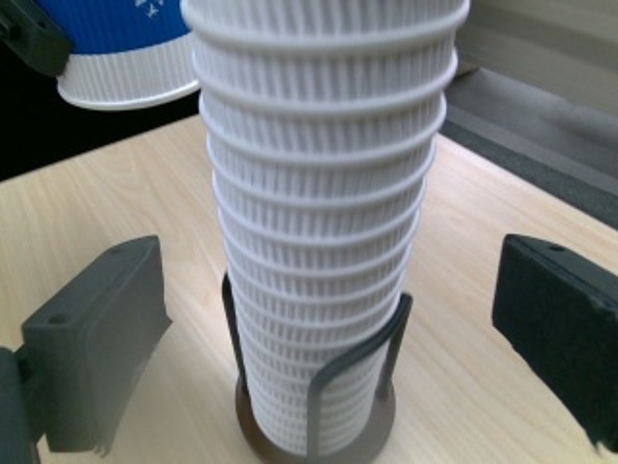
Query: Of the two, the spot at pixel x=408, y=219 and the spot at pixel x=506, y=24, which is closest to the camera?
A: the spot at pixel x=408, y=219
B: the spot at pixel x=506, y=24
Result: A
Query: Of the two, the spot at pixel x=43, y=140 and the spot at pixel x=584, y=91, which is closest to the camera?
A: the spot at pixel x=43, y=140
B: the spot at pixel x=584, y=91
Result: A
Query: Of the two, the spot at pixel x=510, y=273 and the spot at pixel x=379, y=236, which is closest to the camera?
A: the spot at pixel x=379, y=236
B: the spot at pixel x=510, y=273
Result: B
Query: Quick one: depth of the spot at pixel x=333, y=258?
A: 5.5in
B: 15.1in
C: 3.3in
D: 9.1in
Result: A
